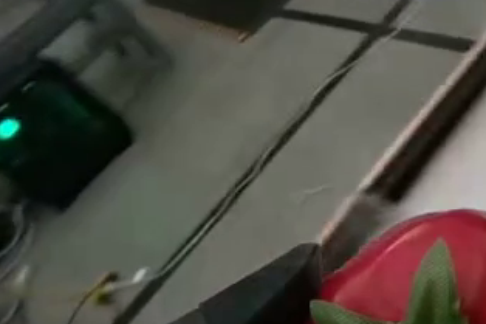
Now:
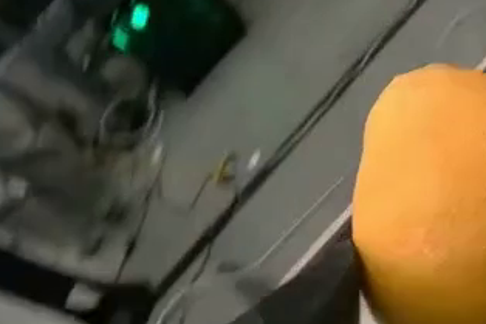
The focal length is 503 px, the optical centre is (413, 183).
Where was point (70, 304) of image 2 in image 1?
out of view
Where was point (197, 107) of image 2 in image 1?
[73, 222]
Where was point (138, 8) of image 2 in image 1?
[6, 118]
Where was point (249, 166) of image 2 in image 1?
[135, 280]
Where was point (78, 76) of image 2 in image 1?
out of view
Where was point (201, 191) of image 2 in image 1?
[75, 315]
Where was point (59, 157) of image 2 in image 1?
out of view
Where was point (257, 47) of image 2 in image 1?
[143, 156]
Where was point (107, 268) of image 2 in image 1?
out of view
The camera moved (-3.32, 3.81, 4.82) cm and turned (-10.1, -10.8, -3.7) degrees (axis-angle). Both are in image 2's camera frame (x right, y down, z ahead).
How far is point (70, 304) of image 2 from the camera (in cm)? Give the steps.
Same point in image 1: out of view, so can't triangulate
Depth by eye ≈ 214.8 cm
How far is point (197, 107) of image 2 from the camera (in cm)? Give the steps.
Same point in image 1: (73, 222)
Lens distortion: small
Without the rotation = (73, 222) rotated by (10.1, 10.8, 3.7) degrees = (197, 116)
Disparity in y = 116 - 107 = 9 px, too small to triangulate
Depth by eye ≈ 238.4 cm
